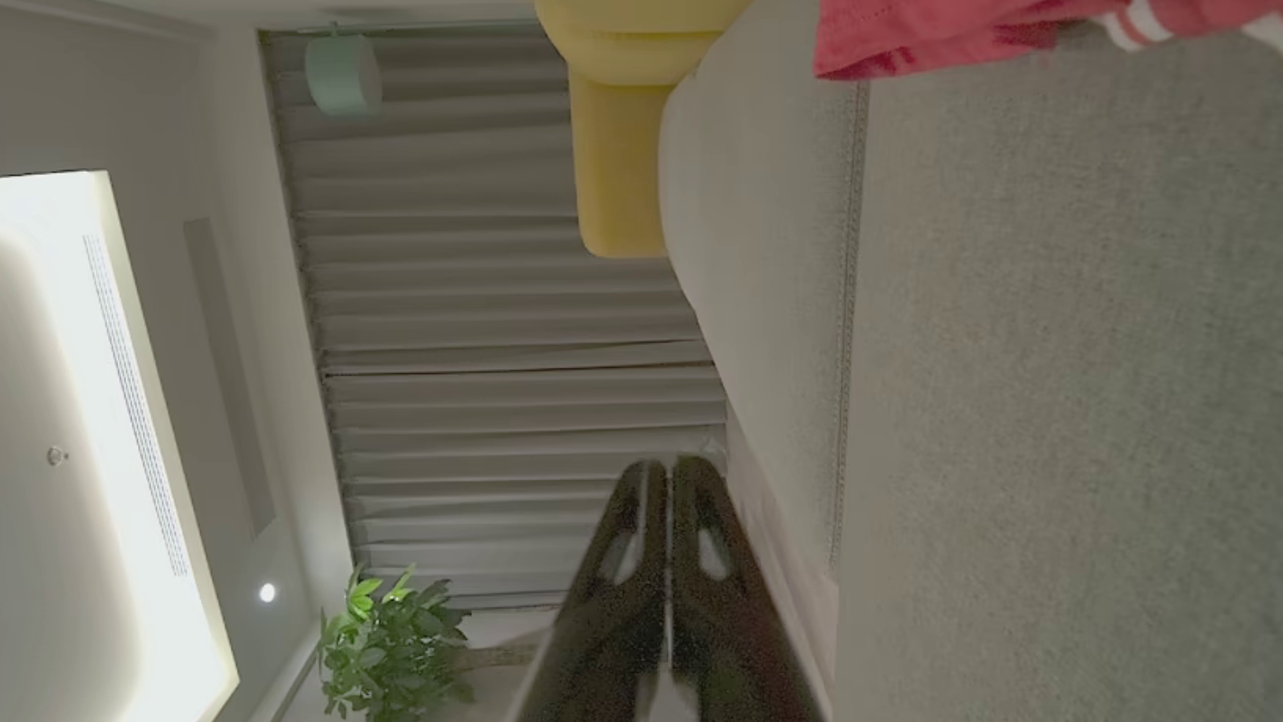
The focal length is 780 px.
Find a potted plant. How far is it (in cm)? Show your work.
Position in the image: (398, 656)
Endpoints: (343, 718), (450, 607)
Apparent span = √((450 - 343)² + (718 - 607)²) = 154 px
True span ≈ 68.1 cm
Distance from the camera = focal length · true span / apparent span = 780 · 68.1 / 154 = 344.9 cm
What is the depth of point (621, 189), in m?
2.766
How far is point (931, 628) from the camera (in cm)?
28.4
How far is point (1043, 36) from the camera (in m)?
0.189
